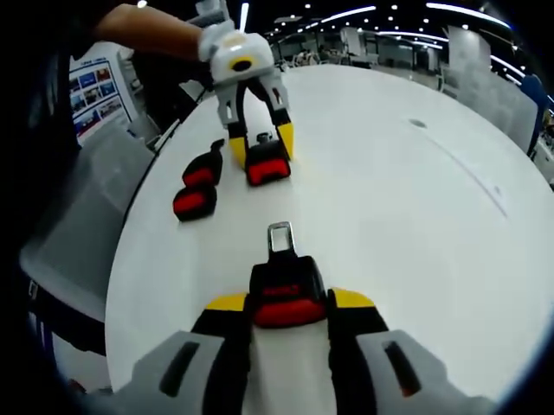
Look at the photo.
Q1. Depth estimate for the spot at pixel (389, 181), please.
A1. 18.1 cm

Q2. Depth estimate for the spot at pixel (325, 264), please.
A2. 13.9 cm

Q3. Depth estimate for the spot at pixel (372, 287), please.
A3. 11.7 cm

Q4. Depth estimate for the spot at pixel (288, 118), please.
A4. 21.3 cm

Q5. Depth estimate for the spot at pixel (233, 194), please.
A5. 21.6 cm

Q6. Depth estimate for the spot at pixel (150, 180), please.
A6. 31.5 cm

